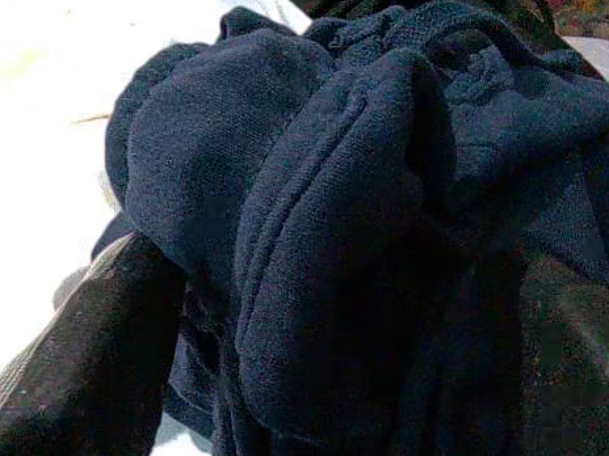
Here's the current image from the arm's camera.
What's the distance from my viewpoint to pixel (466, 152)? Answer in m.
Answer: 0.111 meters.
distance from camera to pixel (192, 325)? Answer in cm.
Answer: It's about 9.6 centimeters away.
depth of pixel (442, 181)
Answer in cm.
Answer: It's about 9.9 centimeters away.
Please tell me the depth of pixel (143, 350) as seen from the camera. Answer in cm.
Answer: It's 7.4 centimeters away.
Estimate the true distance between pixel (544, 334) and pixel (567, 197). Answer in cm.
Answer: The distance is about 4.8 centimeters.
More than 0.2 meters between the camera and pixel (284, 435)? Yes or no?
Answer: No.
